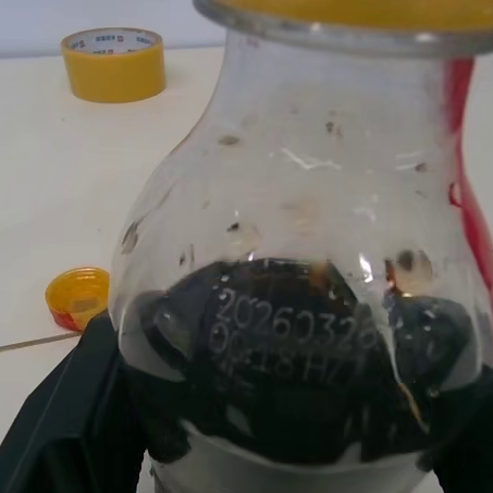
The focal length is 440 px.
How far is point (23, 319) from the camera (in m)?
0.19
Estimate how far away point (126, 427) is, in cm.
6.7
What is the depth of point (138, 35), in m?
0.40
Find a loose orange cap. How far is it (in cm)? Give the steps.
Pixel: (76, 296)
Opposite edges: (53, 318), (105, 270)
Apparent size = √((105 − 53)² + (318 − 270)²) = 71 px
True size ≈ 3.0 cm
Depth = focal length × true size ÷ apparent size = 440 × 3.0 ÷ 71 = 18.6 cm
